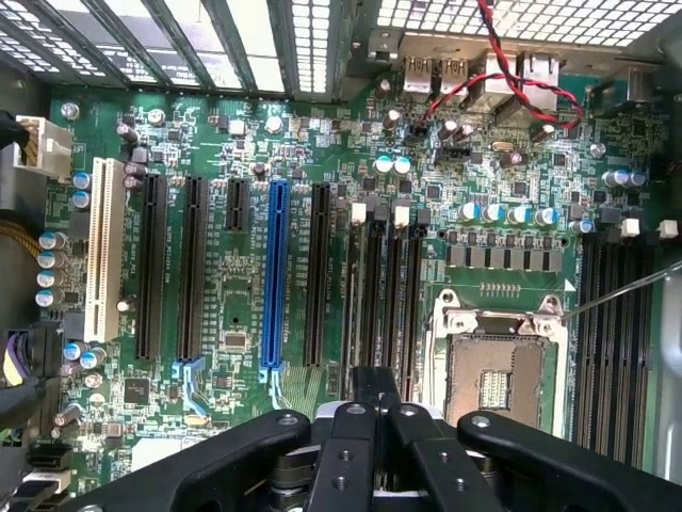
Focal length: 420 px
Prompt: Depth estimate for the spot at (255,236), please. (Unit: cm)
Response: 21.2 cm.

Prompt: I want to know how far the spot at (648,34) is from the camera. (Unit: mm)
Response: 172 mm.

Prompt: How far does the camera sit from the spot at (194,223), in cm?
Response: 20.4 cm.

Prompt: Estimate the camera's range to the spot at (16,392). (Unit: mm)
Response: 149 mm.

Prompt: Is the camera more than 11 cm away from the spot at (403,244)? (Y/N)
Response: Y.

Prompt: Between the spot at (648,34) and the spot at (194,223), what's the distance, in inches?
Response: 8.5 in.

